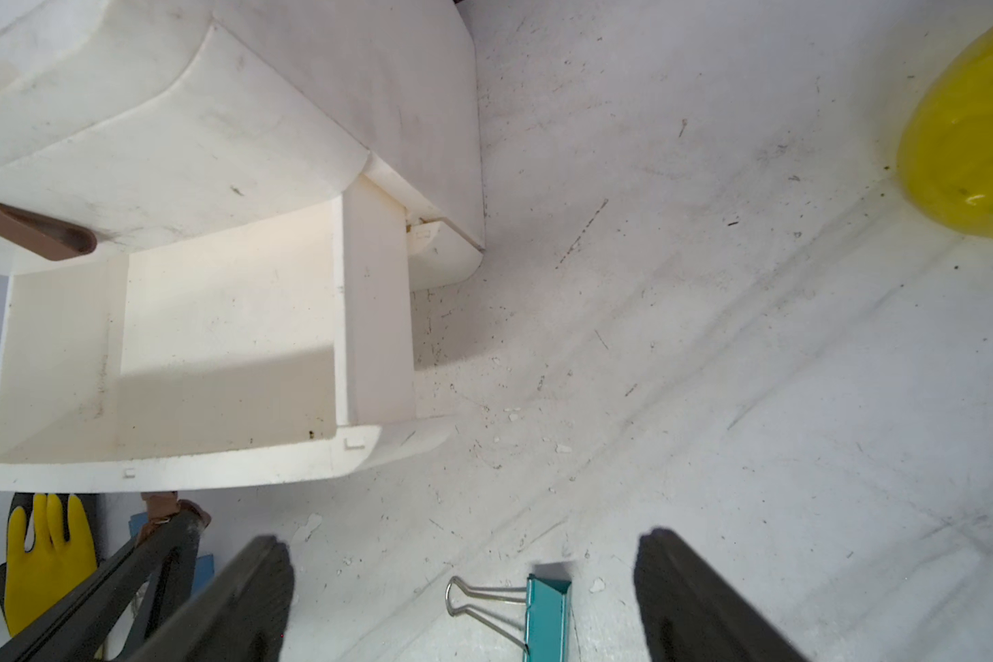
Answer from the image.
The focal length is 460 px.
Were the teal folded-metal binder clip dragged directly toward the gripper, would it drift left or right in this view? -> left
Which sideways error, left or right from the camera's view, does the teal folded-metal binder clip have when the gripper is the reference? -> right
